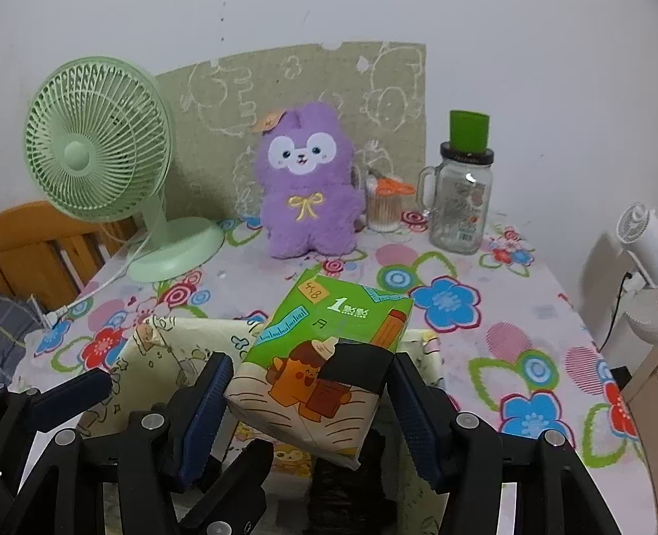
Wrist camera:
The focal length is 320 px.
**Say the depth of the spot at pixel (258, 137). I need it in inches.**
18.3

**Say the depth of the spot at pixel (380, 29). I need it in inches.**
14.1

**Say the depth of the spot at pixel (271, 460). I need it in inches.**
4.0

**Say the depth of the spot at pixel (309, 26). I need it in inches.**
14.2

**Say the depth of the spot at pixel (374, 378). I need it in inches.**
4.0

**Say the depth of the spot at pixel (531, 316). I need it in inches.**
11.8

